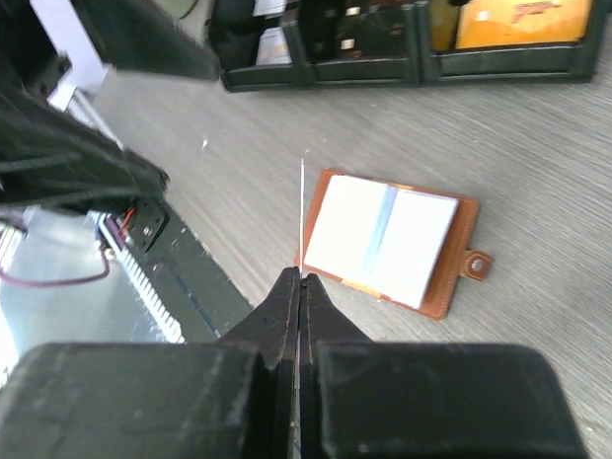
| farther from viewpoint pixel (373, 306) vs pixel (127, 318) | pixel (127, 318) |
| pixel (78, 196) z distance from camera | 0.183m |
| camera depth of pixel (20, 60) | 0.199m |
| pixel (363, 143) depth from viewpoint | 0.382m |
